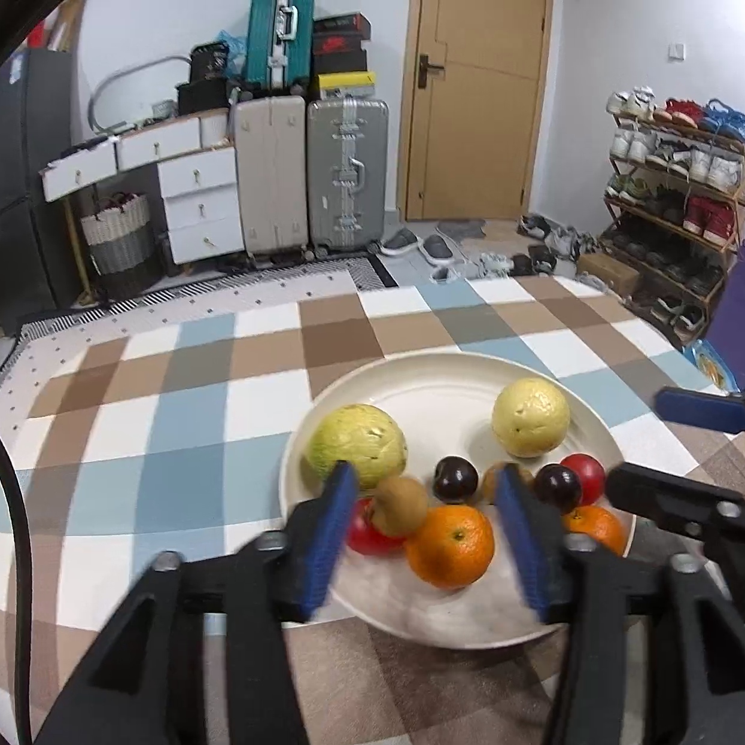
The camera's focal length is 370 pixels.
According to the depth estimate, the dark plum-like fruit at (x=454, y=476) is 187 millimetres from the camera.
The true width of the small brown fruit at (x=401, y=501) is 24 millimetres.
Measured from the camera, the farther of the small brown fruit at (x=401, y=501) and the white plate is the white plate.
